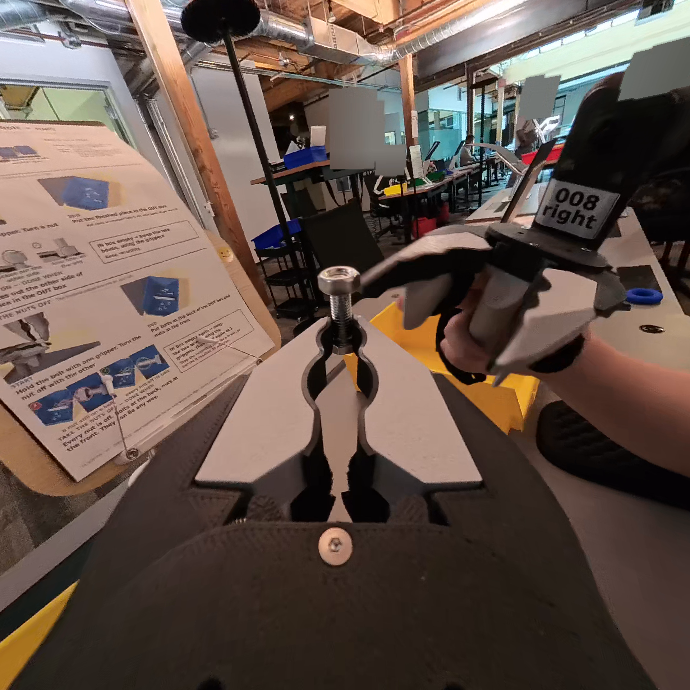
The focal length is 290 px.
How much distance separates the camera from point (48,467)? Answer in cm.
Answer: Approximately 29.1 centimeters
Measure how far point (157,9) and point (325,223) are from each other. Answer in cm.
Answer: Approximately 266.4 centimeters
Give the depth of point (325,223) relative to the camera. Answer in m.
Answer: Approximately 1.102 meters
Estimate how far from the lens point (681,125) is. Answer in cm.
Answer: Approximately 14.1 centimeters
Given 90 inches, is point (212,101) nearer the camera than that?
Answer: No
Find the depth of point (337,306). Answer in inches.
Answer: Approximately 5.2 inches
